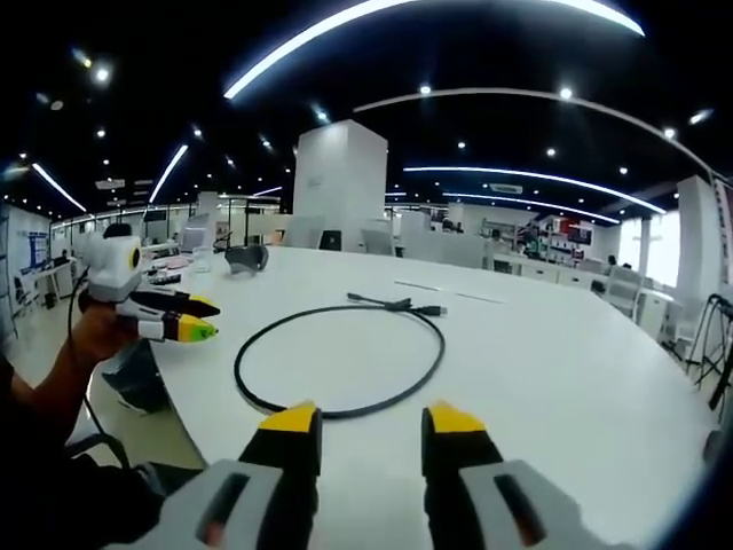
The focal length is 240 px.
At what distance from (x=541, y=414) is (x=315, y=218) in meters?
1.80

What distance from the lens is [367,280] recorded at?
0.67 meters

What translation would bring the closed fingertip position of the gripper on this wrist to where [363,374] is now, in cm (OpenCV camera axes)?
(-1.6, 2.6, 10.3)

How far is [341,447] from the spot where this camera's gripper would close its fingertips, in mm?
58

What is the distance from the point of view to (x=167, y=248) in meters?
4.38

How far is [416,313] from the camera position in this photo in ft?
1.28

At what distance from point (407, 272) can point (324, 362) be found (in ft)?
2.08

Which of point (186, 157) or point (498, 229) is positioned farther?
point (498, 229)

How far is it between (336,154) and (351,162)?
0.24 m

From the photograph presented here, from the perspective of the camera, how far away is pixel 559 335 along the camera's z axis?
0.32m

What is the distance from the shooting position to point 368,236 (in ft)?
9.52

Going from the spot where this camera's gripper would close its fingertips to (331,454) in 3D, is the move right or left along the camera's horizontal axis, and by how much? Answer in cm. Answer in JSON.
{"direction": "left", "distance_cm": 3.5}

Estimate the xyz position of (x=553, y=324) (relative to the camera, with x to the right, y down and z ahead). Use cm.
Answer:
(35.9, 6.3, 36.5)

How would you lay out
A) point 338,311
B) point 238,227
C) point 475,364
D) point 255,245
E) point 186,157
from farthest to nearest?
point 238,227 → point 186,157 → point 255,245 → point 338,311 → point 475,364

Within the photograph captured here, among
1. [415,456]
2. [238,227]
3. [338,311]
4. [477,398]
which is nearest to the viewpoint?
[415,456]

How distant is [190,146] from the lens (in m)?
2.92

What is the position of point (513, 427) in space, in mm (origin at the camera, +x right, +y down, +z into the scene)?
(116, 108, 145)

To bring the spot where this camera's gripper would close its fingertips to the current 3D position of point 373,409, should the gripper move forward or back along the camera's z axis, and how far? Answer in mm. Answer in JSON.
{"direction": "forward", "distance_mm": 43}

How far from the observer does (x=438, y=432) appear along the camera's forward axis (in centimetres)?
8.1

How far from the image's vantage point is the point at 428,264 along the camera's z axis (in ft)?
3.62

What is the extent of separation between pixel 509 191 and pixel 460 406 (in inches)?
251.29

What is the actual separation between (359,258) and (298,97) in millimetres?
2737

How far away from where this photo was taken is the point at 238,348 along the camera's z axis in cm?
25.5

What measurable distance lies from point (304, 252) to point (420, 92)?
95.12 inches

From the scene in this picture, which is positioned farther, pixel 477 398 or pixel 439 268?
pixel 439 268

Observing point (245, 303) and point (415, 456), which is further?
point (245, 303)

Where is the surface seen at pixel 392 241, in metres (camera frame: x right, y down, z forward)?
(0.276, -0.595, 2.762)
